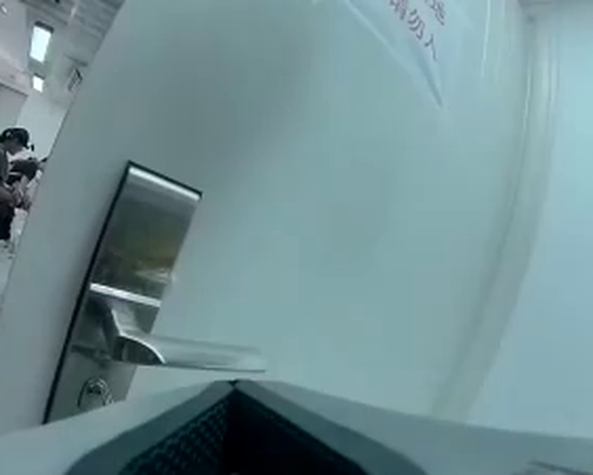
Prompt: Let me know the depth of the lock plate at (135, 251).
A) 53.6 centimetres
B) 11.1 centimetres
C) 117.7 centimetres
D) 24.4 centimetres
Response: D

Prompt: how far the lock plate at (135, 251) from point (263, 64)
A) 21.9 centimetres
B) 11.3 centimetres
Response: A

Prompt: Point (169, 381) is how far from the camera?
A) 128.1 centimetres
B) 266.9 centimetres
C) 61.5 centimetres
D) 29.5 centimetres
Response: D

Prompt: How far into the scene is point (171, 143), counting from the camera?
A) 25.1 centimetres
B) 41.3 centimetres
Response: A

Prompt: In this picture, how far from the camera is point (226, 72)?
A) 16.8 centimetres
B) 27.0 centimetres
Response: B

Prompt: How far is point (200, 68) from where the picture was taken?
A) 25.4 centimetres
B) 12.3 centimetres
C) 36.4 centimetres
D) 17.7 centimetres
Response: A

Prompt: I want to know how far point (226, 72) is from point (200, 68).
A) 2.5 centimetres
B) 4.8 centimetres
Response: A

